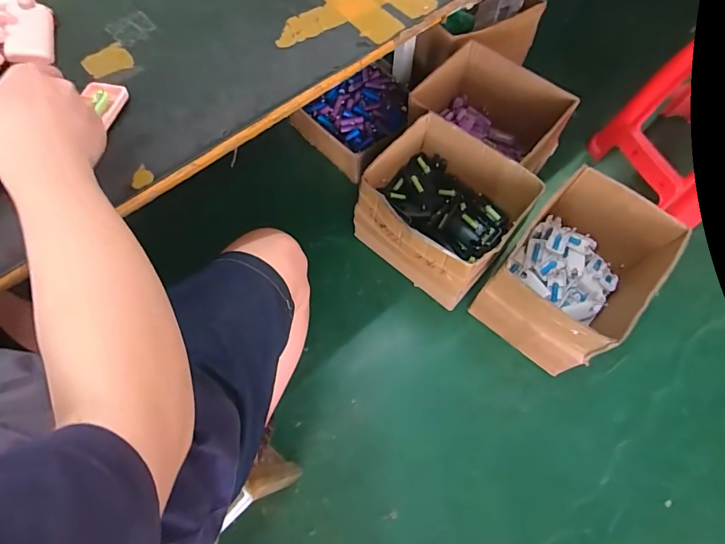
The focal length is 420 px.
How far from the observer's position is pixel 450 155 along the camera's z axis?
1075 millimetres

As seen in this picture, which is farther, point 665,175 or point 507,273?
point 665,175

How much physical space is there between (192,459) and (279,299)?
21.9 cm

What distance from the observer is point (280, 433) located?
36.55 inches

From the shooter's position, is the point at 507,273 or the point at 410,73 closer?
the point at 507,273

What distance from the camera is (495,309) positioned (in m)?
0.991

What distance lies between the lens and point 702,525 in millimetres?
875

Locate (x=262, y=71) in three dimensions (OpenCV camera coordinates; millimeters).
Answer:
(-111, -223, 469)

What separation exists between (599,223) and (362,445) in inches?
30.07

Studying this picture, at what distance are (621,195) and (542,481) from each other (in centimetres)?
63.6

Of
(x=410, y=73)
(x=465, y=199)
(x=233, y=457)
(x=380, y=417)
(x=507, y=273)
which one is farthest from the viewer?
(x=410, y=73)

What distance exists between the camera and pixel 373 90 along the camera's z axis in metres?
1.191

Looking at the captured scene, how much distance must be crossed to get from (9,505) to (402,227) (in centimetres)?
79.9

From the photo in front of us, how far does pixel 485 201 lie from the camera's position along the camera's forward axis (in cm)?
108.2

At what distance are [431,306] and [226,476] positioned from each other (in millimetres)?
759

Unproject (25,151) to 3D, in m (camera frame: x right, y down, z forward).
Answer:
(-0.235, -0.084, 0.295)

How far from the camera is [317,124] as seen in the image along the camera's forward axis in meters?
1.176

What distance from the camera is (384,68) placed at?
3.977 ft

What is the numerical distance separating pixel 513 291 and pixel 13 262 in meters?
0.804

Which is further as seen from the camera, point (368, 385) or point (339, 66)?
point (368, 385)

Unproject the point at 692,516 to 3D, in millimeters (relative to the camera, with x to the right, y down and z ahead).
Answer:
(692, 515, 887)

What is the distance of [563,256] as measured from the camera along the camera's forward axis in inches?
41.89

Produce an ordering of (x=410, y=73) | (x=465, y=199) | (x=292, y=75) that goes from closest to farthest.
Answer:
(x=292, y=75) < (x=465, y=199) < (x=410, y=73)
